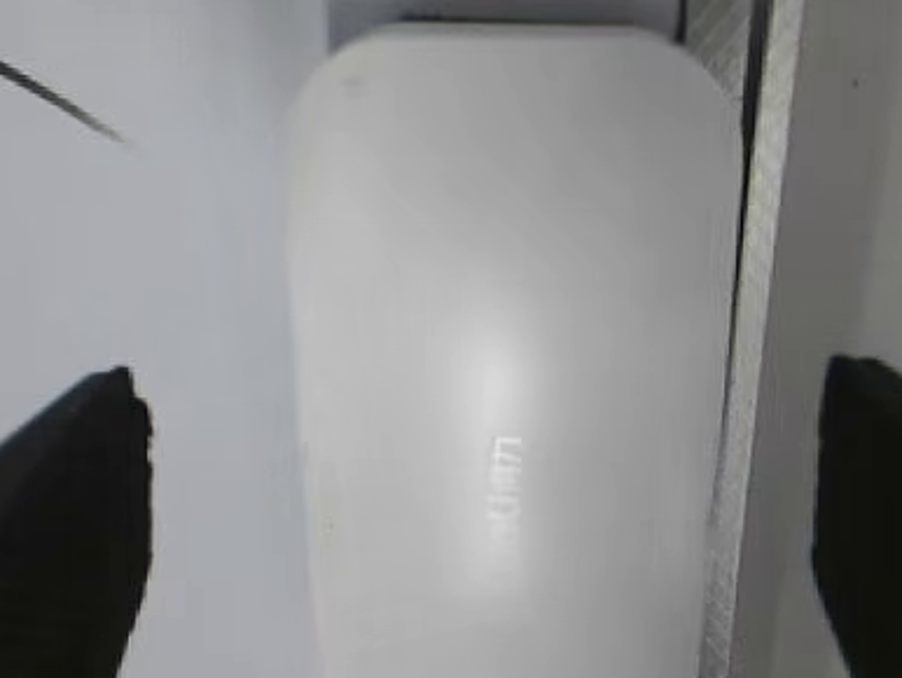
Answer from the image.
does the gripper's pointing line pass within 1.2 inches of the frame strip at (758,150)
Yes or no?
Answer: No
